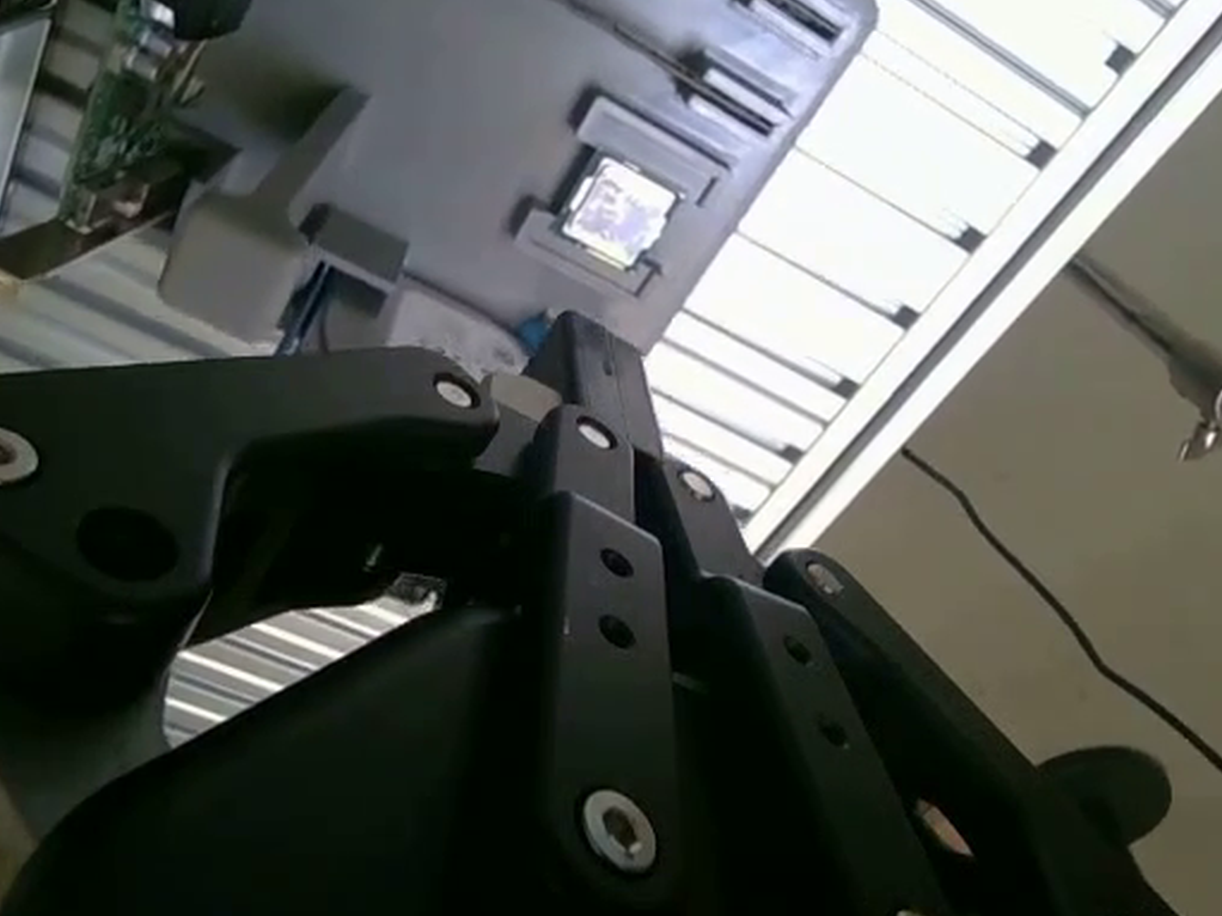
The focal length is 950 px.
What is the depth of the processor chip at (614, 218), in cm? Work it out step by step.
Actual size ≈ 3.5 cm
Endpoints: (594, 255), (640, 174)
Size in pixels = √((640 - 594)² + (255 - 174)²) = 93 px
Distance = focal length × actual size / size in pixels = 950 × 3.5 / 93 = 35.8 cm
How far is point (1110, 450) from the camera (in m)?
1.398
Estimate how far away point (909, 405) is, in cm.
41.0
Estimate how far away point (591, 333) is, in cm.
15.8
